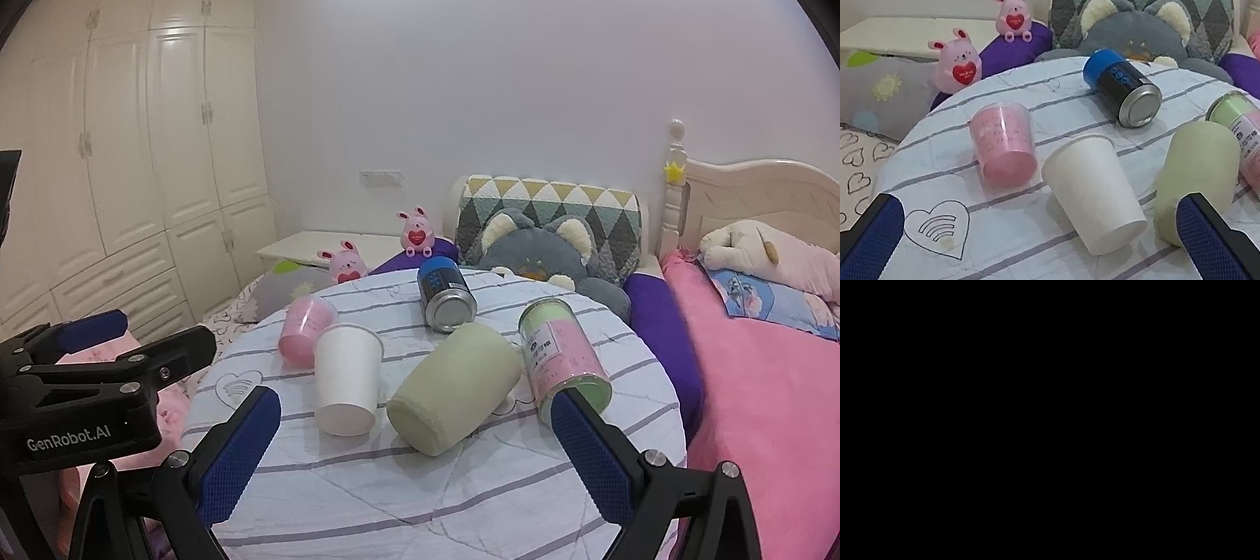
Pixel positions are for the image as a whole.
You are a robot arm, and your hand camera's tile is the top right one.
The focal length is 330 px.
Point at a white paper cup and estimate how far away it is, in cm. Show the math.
Pixel: (1094, 193)
Endpoints: (1063, 210), (1127, 178)
Size in pixels = sqrt((1127 - 1063)^2 + (210 - 178)^2) = 72 px
Physical size ≈ 5.9 cm
Distance = focal length * physical size / size in pixels = 330 * 5.9 / 72 = 27.0 cm
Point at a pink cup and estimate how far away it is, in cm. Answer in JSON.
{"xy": [1004, 144], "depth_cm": 30.6}
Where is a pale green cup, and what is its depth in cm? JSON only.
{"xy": [1198, 176], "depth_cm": 24.9}
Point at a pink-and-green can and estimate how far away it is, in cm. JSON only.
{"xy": [1258, 146], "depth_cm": 28.4}
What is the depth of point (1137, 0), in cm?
105.1
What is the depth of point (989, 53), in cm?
96.0
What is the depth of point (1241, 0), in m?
1.10
